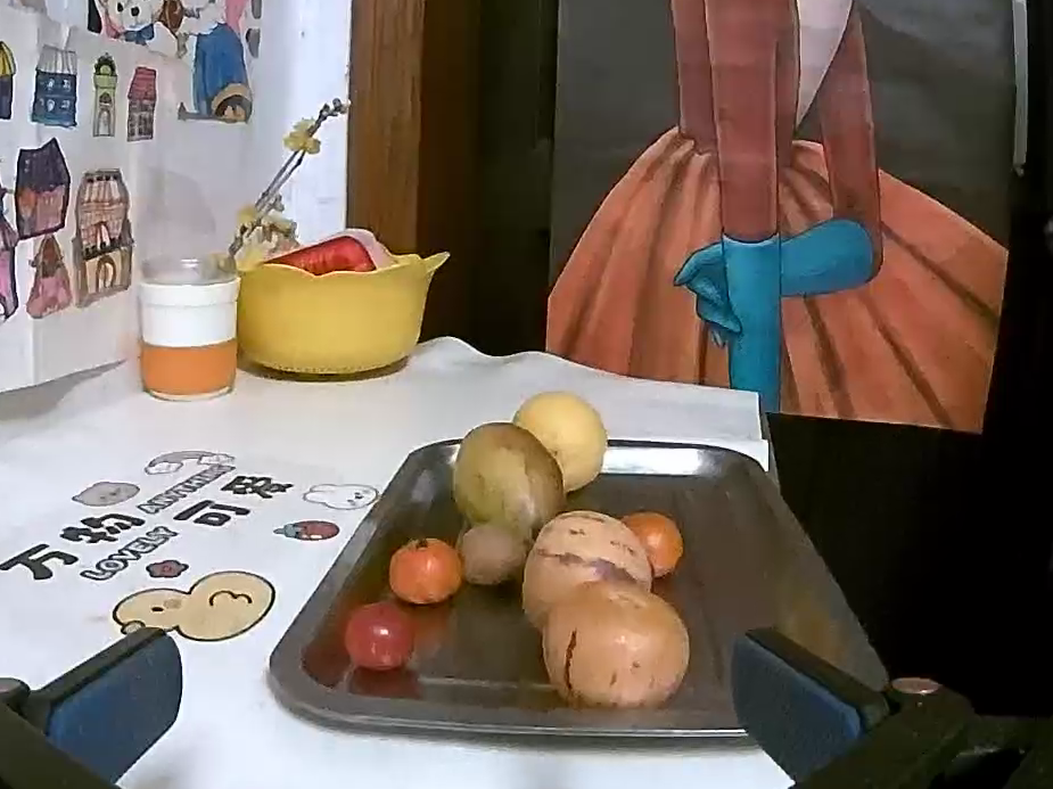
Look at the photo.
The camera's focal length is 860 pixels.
> To slide the metal tray at (743, 524) toward the centre of the photo, which side of it should I push, left or right?
right
> Does dragging the yellow bowl at (334, 325) leftward take it away from the middle of the image?
yes
